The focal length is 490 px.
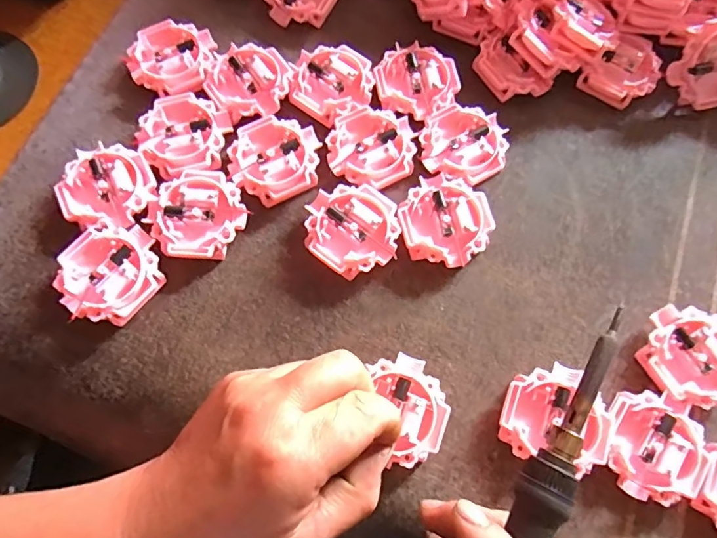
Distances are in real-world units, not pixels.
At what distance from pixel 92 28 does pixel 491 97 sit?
0.28 metres

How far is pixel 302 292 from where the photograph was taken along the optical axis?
27.7 cm

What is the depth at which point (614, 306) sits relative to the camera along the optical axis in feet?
0.93

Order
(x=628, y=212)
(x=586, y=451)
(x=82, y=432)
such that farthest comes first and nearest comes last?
(x=628, y=212)
(x=82, y=432)
(x=586, y=451)

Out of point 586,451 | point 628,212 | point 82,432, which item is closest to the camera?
point 586,451

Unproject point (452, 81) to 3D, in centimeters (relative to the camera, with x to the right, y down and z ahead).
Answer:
(6.0, -12.0, 31.2)

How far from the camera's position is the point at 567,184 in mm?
308

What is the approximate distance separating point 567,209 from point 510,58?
10.9 cm

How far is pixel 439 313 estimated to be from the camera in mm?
278

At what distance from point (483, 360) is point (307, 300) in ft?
0.34

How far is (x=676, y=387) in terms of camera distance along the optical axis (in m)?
0.26

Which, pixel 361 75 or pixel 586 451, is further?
pixel 361 75

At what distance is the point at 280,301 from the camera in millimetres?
276

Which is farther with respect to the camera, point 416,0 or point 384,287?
point 416,0

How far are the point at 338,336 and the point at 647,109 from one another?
258 mm

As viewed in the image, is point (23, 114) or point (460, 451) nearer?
point (460, 451)

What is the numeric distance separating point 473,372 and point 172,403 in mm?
164

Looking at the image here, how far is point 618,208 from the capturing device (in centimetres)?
30.4

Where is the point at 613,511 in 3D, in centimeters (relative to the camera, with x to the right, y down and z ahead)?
(13.0, 12.4, 24.8)

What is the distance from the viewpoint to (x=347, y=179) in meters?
0.29

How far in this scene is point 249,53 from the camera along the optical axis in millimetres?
313

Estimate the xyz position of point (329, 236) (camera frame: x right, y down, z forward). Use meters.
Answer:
(-0.017, -0.018, 0.278)

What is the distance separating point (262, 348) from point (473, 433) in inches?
4.85
